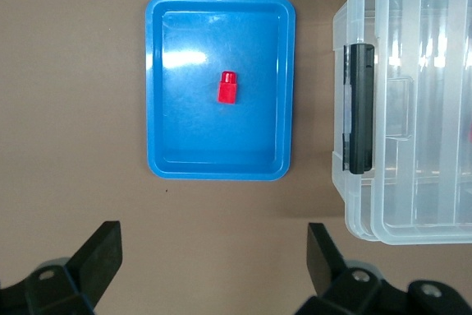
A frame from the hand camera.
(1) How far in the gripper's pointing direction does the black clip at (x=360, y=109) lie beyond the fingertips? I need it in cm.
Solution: 27.0 centimeters in the pointing direction.
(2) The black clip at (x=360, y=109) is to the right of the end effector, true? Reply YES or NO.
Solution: YES
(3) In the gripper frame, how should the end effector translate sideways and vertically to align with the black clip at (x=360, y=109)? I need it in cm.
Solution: Go 18.1 centimeters to the right and 5.4 centimeters up.
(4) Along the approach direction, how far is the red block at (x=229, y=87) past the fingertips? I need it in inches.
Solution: Around 16.2 inches to go.
